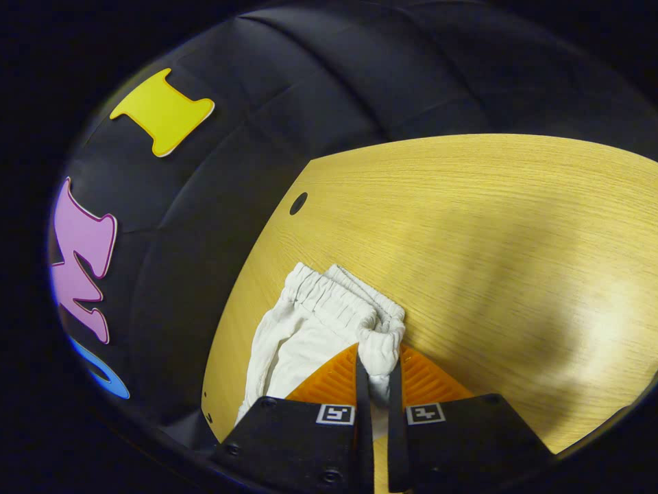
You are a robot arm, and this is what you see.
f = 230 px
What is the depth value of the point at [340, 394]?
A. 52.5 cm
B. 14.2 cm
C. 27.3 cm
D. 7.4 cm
D
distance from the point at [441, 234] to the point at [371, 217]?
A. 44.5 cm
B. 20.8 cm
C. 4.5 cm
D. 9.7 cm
D
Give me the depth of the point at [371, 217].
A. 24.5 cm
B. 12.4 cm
A
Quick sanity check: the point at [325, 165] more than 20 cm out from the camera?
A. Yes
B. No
A
